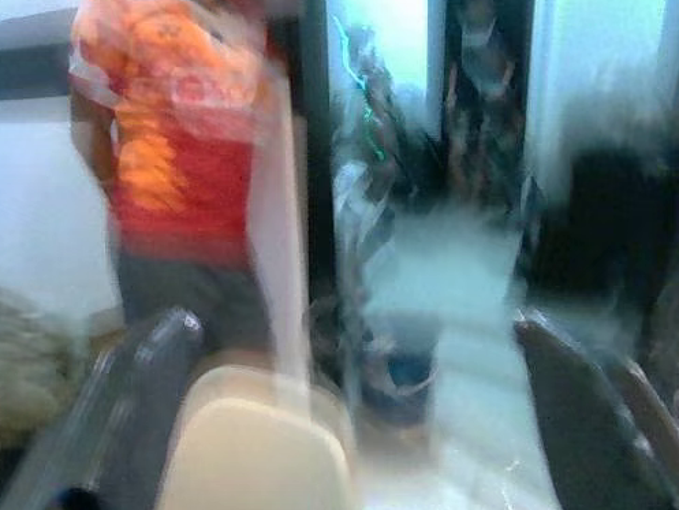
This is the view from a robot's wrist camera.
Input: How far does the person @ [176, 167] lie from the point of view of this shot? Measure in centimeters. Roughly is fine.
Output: 105 cm.
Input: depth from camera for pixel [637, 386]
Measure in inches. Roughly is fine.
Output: 3 in.
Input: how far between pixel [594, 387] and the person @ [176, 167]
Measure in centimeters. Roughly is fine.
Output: 105 cm.
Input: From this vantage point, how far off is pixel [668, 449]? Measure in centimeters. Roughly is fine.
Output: 7 cm.
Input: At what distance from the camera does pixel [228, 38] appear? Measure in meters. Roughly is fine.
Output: 1.12 m.
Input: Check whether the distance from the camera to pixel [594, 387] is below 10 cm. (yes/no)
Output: Yes.
